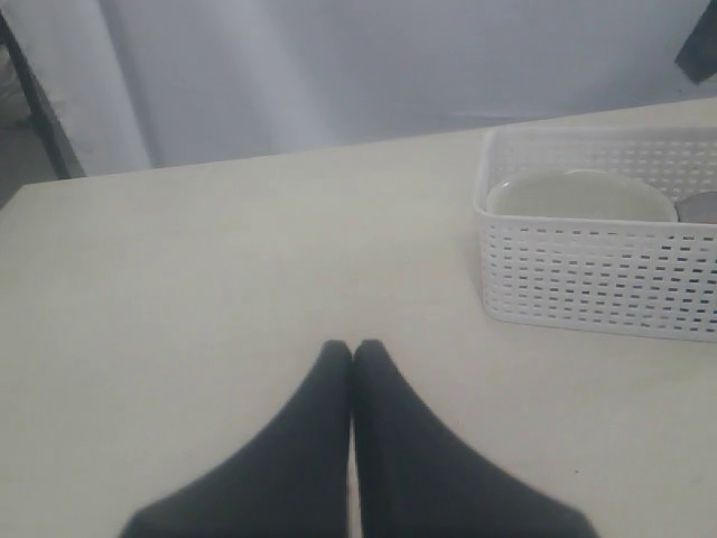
When you look at this picture and think about how far things are from the camera, which would you say is nearer, the surface at 365,168 or the basket at 594,286?

the basket at 594,286

Let me know the depth of the grey curtain at 370,67.

93.3 cm

Does the surface at 50,322 or the surface at 103,145 sit farther from the camera?

the surface at 103,145

